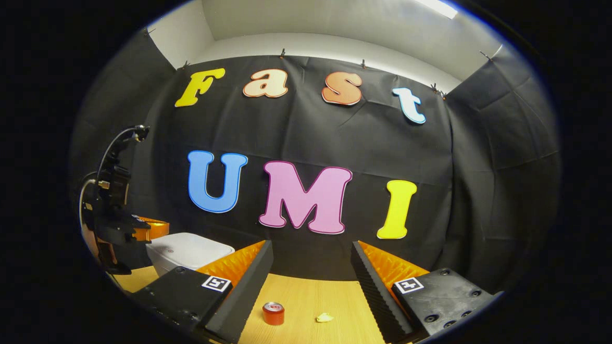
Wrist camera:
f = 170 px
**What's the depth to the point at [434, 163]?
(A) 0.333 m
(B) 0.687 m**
B

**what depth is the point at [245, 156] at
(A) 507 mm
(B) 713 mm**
B

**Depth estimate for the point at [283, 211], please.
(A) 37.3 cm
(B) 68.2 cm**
B

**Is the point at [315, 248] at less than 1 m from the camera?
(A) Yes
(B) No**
A

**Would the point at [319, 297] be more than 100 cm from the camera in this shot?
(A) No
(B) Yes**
A

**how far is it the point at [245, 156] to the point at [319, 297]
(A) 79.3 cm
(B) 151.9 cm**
A

